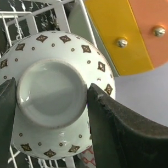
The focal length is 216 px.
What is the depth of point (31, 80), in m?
0.15
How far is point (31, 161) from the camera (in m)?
0.34
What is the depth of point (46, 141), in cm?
15.2
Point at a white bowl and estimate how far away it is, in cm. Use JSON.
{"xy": [58, 49], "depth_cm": 16.2}
